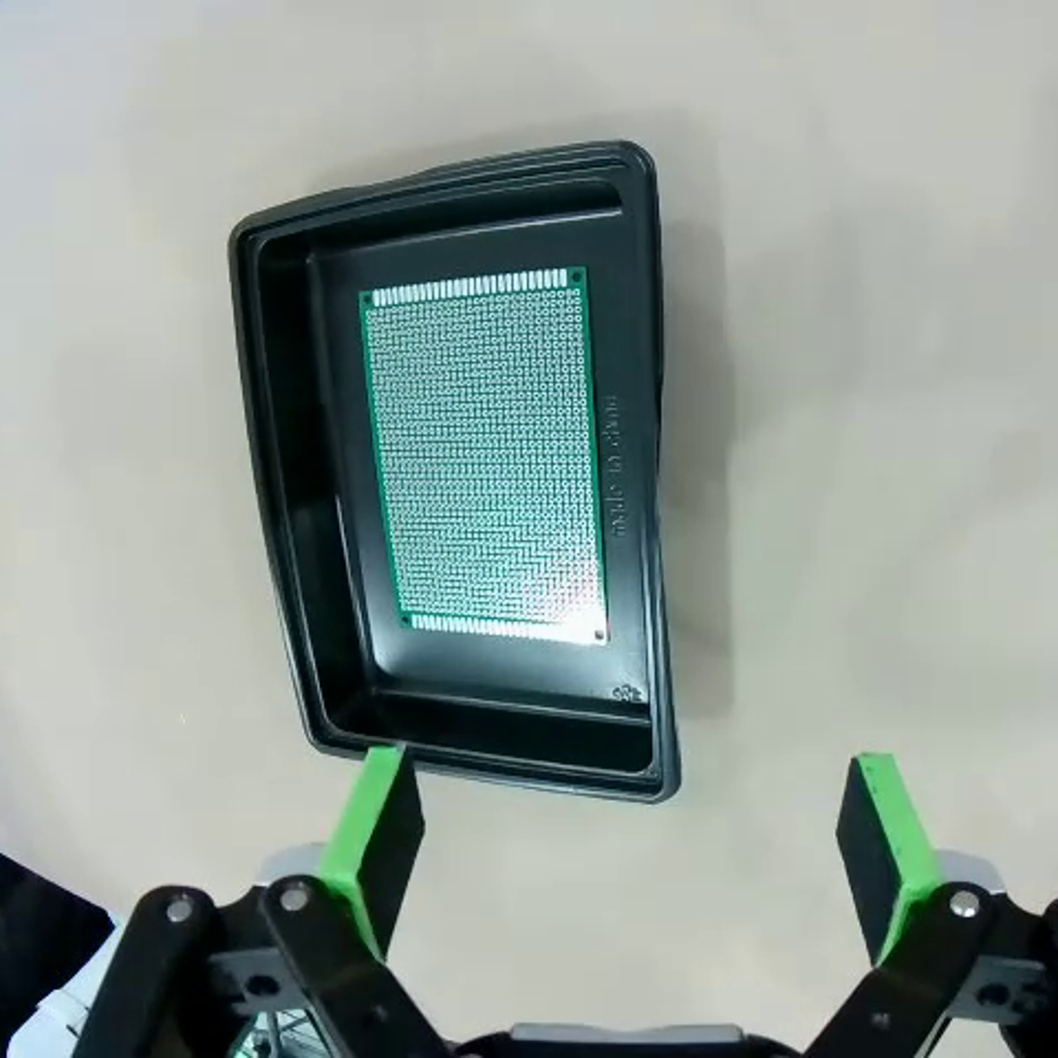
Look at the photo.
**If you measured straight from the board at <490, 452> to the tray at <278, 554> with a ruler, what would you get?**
Roughly 0.080 m.

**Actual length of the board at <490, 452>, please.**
Roughly 0.119 m.

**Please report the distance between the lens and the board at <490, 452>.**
Roughly 0.249 m.

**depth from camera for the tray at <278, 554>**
Roughly 0.249 m.

